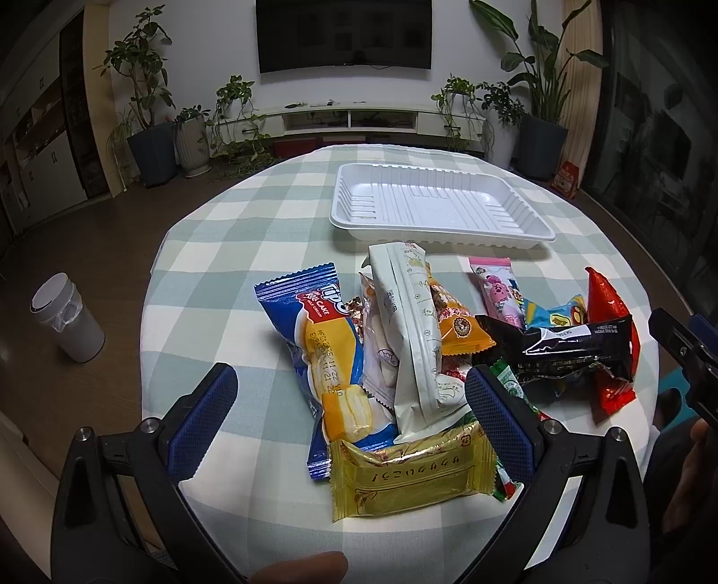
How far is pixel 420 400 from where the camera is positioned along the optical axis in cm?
13.0

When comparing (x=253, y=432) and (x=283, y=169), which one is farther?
(x=283, y=169)

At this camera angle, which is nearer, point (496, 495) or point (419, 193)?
point (496, 495)

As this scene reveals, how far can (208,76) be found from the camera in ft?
5.131

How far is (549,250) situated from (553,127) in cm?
218.1

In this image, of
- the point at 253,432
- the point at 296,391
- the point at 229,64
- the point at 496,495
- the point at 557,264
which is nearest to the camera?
the point at 496,495

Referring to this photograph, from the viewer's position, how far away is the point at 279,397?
174 millimetres

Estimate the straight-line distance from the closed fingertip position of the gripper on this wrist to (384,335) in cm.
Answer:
3.9

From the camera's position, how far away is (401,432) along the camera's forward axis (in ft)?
0.433

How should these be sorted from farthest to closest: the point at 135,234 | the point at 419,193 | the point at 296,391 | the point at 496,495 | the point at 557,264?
the point at 135,234, the point at 419,193, the point at 557,264, the point at 296,391, the point at 496,495

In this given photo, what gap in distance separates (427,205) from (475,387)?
32.6 cm

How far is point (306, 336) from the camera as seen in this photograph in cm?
16.4

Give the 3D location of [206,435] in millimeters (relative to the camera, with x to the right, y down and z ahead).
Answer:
(-48, 49, 74)

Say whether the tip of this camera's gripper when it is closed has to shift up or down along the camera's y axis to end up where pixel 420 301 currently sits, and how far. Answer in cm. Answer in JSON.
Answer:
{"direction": "up", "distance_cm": 2.7}

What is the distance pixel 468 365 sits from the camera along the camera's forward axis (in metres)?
0.161

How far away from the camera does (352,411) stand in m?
0.136

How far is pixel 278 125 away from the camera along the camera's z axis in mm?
1768

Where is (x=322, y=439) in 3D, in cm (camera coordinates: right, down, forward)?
(-1.6, 8.4, 13.6)

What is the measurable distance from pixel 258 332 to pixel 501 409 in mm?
189

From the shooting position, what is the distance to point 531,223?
31.4cm

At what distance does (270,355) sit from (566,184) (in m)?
2.498

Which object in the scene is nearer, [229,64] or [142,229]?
[142,229]

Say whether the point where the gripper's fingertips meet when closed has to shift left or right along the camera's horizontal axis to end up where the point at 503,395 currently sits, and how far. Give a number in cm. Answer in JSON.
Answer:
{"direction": "right", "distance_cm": 5.2}

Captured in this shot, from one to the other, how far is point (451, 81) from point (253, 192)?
2.054 m

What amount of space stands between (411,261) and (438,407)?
0.320 ft

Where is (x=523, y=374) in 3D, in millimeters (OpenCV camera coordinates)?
(115, 58, 152)

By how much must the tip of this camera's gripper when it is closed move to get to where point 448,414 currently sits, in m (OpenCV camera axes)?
(0.053, 0.033, 0.000)
